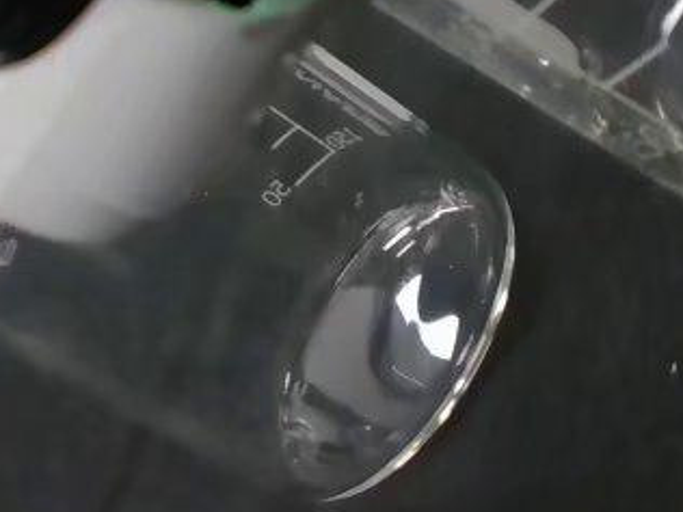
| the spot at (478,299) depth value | 0.202 m |
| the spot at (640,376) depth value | 0.165 m |
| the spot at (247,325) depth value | 0.221 m |
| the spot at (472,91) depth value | 0.242 m |
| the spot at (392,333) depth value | 0.216 m |
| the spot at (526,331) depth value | 0.190 m |
